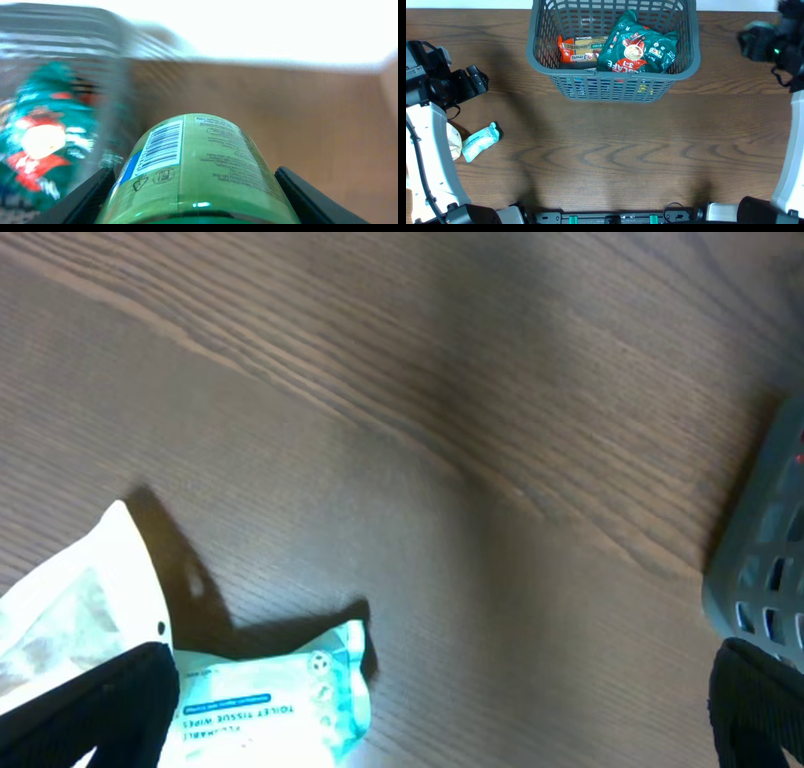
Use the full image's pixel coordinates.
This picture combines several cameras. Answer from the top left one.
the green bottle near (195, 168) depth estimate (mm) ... 66
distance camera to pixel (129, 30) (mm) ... 483
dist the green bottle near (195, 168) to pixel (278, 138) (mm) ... 447
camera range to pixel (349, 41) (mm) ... 509
